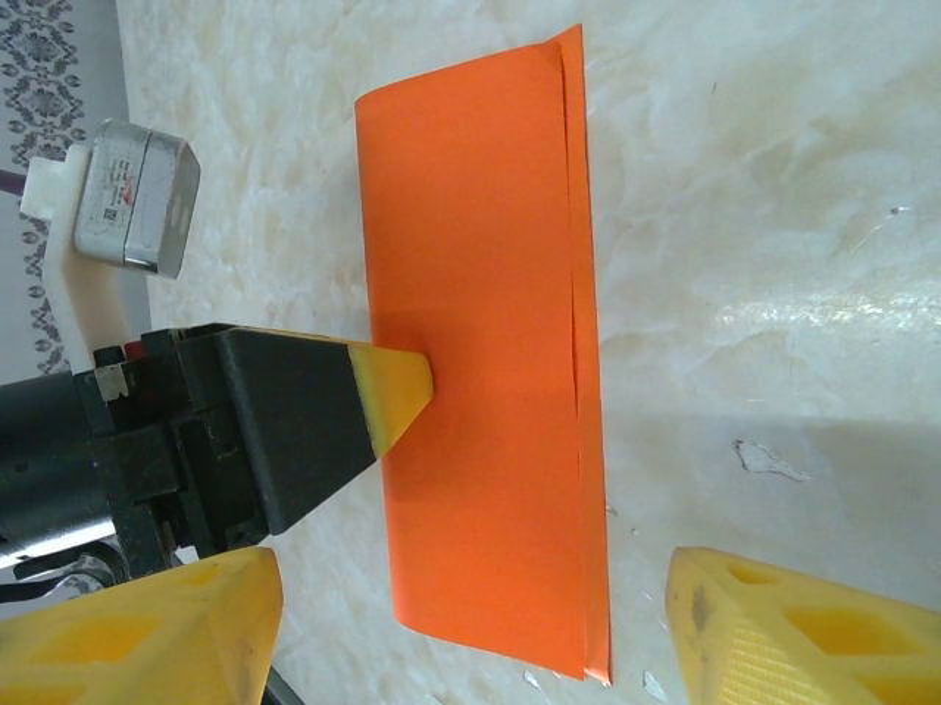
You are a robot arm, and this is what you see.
<question>Depth of the paper at [471, 617] from the viewer?
A. 2.3 in
B. 16.3 in
C. 8.5 in
D. 4.5 in</question>
<answer>C</answer>
<question>What move in the plane normal to the approach direction makes the tool tip face the paper at [471, 617] head-on?
A. left by 0.0 in, then up by 4.3 in
B. left by 0.0 in, then down by 4.3 in</question>
<answer>B</answer>
